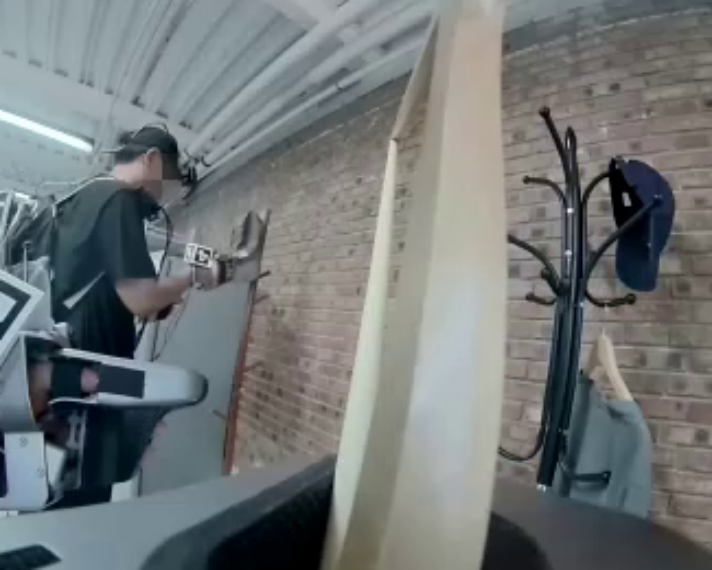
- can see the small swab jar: false
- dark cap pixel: column 658, row 198
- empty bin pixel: not found
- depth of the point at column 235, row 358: 130 cm
